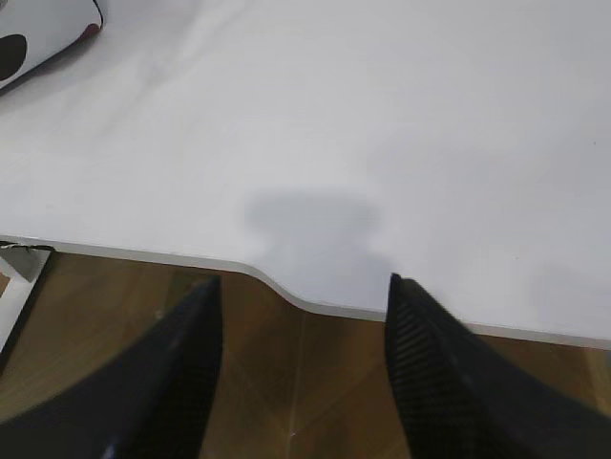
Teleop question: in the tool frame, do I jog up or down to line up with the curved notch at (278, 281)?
down

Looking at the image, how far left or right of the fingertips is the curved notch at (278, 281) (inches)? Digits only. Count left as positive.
0.6

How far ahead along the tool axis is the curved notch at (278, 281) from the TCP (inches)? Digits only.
7.3

